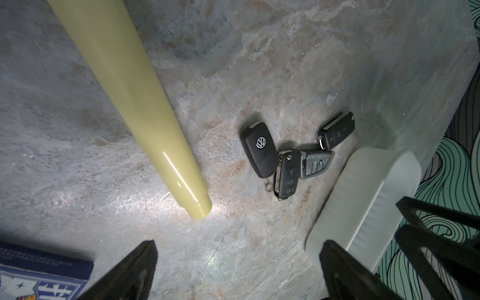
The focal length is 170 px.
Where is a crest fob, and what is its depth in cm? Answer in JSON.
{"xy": [255, 138], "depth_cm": 17.9}
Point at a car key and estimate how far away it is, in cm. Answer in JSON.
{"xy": [332, 134], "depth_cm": 23.9}
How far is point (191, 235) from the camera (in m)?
0.195
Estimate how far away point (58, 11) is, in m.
0.089
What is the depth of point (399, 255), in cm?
58.2
